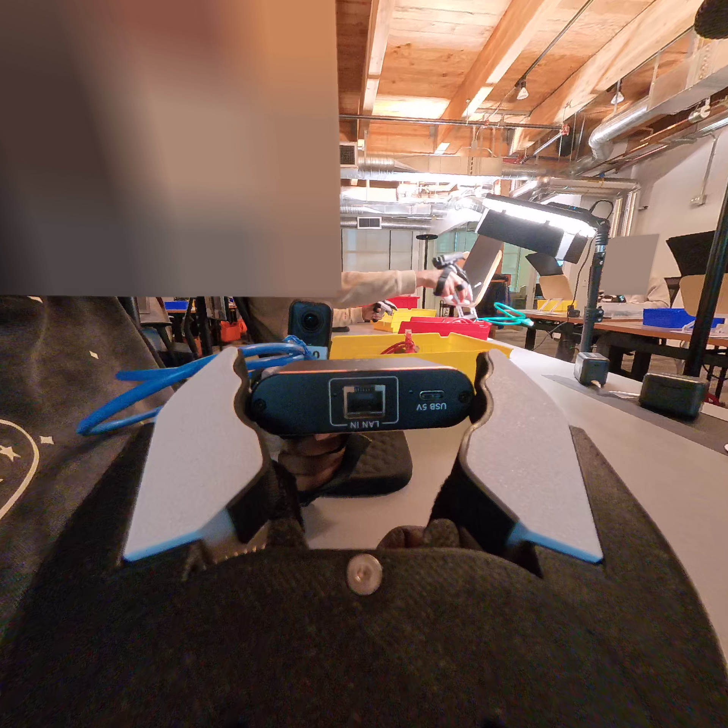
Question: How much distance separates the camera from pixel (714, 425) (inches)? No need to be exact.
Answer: 19 in

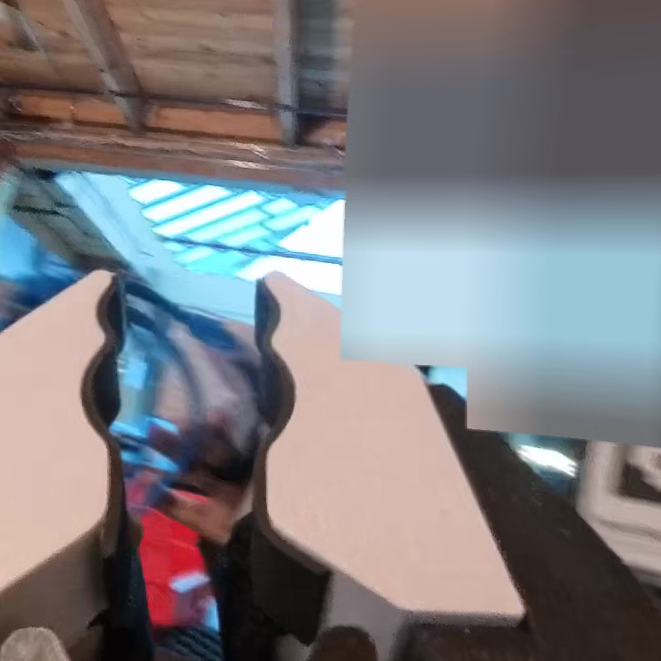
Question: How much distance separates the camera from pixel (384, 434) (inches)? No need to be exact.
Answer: 3 in

